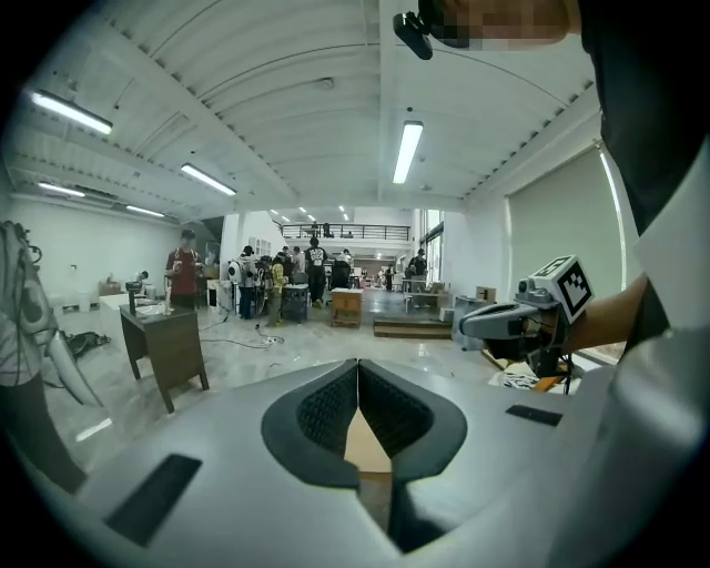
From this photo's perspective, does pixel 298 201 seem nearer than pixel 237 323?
No

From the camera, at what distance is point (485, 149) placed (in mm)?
1591

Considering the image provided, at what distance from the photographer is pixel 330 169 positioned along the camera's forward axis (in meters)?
2.581

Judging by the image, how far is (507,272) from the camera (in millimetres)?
2186

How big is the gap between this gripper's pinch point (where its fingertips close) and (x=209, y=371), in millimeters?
2272

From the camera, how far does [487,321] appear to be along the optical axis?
17.3 cm

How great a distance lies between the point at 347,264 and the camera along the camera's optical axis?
4404 millimetres

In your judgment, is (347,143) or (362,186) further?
(362,186)

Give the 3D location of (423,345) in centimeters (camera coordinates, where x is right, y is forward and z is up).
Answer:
(112.4, 257.3, -108.6)

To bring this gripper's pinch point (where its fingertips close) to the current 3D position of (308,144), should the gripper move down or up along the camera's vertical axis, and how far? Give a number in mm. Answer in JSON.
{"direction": "up", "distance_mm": 1967}

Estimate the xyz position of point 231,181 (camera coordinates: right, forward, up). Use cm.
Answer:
(-251.6, 264.7, 201.1)

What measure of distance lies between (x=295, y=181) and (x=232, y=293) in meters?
3.056

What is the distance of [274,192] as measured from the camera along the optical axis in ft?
10.900

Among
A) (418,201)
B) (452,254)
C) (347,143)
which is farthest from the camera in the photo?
(452,254)

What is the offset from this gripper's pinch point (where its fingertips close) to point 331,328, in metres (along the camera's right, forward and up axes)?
(-0.490, 3.111, -0.909)

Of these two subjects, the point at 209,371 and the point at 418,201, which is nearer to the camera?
the point at 209,371

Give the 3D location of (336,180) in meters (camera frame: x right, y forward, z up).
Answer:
(-0.363, 2.947, 1.935)

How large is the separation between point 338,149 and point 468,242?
3.106 m

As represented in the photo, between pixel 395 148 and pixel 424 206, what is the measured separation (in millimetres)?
1703

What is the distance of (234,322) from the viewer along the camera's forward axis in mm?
2965

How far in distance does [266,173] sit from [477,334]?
130.89 inches

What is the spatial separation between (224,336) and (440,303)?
473.7cm

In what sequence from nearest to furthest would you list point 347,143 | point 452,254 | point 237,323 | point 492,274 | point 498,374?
point 498,374
point 347,143
point 492,274
point 237,323
point 452,254

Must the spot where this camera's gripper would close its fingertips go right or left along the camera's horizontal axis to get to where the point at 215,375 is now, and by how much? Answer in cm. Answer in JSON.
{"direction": "left", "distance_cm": 149.8}

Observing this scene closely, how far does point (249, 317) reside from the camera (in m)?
3.298

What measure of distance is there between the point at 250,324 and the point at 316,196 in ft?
10.183

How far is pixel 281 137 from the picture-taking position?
67.69 inches
